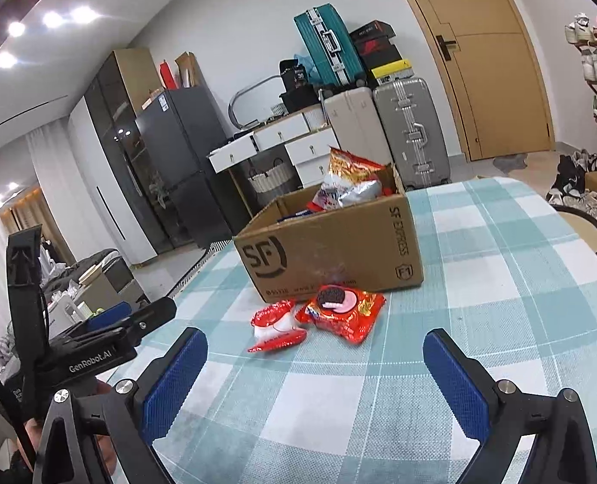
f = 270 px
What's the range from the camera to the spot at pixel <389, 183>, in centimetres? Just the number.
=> 39.5
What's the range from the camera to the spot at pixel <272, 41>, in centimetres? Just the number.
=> 210.6
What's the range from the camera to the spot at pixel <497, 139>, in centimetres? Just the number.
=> 188.6
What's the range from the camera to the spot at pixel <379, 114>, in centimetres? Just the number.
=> 168.5
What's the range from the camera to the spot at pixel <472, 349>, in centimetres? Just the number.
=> 19.1
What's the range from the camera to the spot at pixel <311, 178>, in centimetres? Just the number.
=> 220.6
